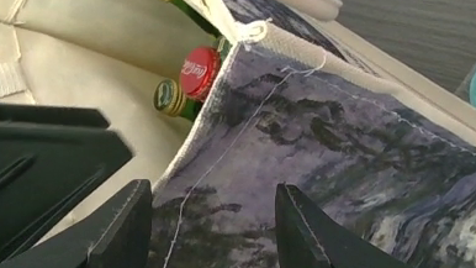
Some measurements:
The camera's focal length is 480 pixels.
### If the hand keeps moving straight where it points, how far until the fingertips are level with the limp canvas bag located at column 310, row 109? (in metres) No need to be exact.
0.03 metres.

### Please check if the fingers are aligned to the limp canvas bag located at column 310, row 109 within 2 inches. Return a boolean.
True

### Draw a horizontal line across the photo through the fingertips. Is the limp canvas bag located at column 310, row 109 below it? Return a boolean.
False.

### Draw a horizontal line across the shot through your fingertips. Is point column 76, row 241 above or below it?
Below.

